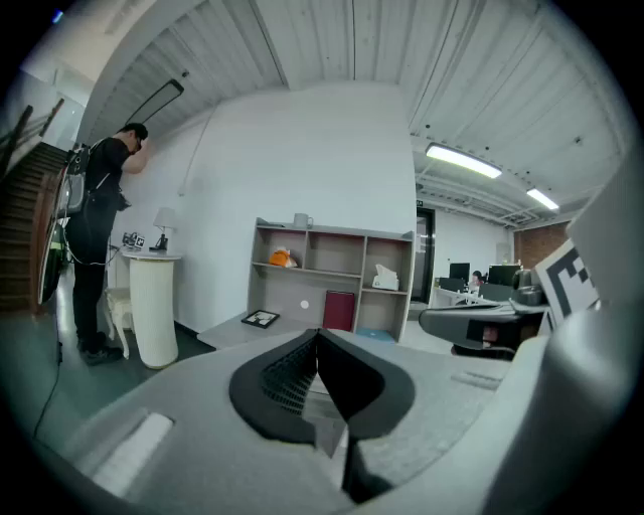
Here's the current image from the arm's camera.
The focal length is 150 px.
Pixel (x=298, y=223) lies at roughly 83.4 cm from the camera.
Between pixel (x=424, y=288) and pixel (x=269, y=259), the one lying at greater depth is pixel (x=424, y=288).
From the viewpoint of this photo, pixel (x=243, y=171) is 101.1 cm away.
